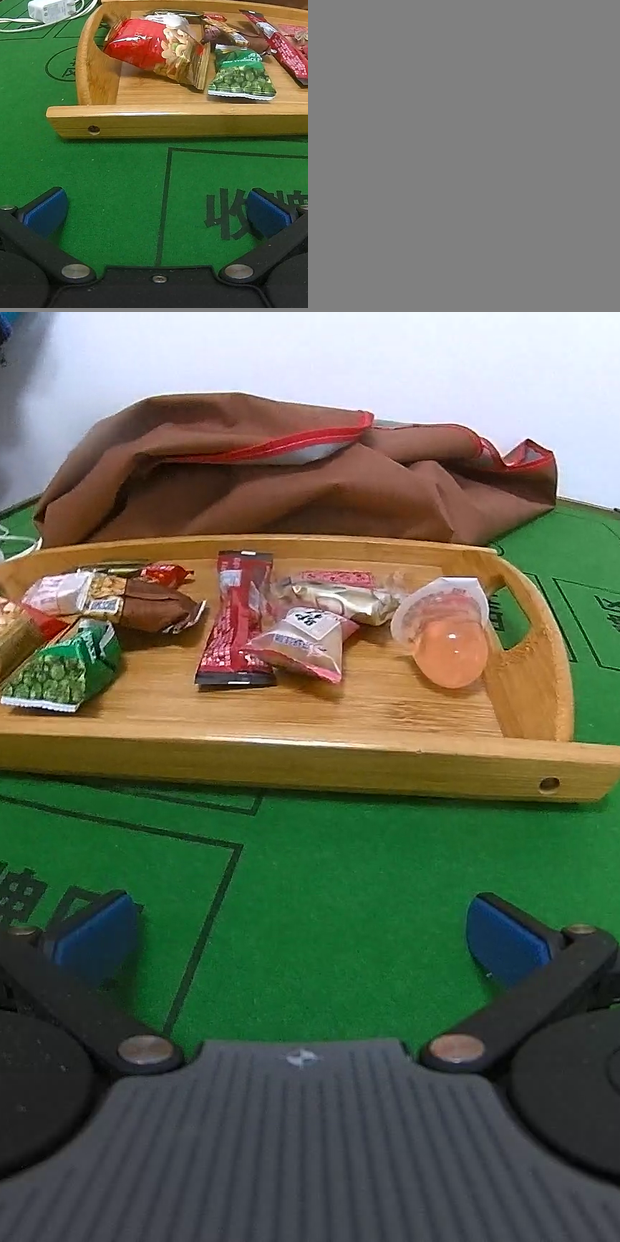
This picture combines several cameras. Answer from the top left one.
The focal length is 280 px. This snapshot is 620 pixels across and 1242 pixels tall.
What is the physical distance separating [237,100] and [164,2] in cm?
21.6

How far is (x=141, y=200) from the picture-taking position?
6.37 inches

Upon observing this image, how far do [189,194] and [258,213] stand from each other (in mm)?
48

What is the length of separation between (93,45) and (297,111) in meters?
0.172

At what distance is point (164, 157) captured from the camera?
0.183 metres

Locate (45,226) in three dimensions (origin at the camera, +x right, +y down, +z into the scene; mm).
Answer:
(-49, 34, 118)

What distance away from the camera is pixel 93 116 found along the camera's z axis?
0.170 m

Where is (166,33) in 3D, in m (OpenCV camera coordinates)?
(0.010, -0.096, 0.207)

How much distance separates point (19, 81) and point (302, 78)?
27.2 centimetres

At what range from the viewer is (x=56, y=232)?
146mm

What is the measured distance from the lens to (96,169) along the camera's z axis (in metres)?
0.177

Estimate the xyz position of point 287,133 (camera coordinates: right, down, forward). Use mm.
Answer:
(98, -13, 188)

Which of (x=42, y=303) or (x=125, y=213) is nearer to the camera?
(x=42, y=303)

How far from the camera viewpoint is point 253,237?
0.472 ft

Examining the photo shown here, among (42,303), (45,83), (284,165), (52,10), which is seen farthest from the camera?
(52,10)

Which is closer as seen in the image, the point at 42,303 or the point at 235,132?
the point at 42,303

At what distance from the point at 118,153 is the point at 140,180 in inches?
1.04

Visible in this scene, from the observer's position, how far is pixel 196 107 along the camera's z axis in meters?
0.174

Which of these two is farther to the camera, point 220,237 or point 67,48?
point 67,48

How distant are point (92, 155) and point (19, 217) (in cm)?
8.9

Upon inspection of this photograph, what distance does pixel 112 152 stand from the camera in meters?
0.186

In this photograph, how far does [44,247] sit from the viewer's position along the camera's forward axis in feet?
0.240

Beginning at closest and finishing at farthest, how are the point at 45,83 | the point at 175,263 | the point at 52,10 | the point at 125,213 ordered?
the point at 175,263 < the point at 125,213 < the point at 45,83 < the point at 52,10
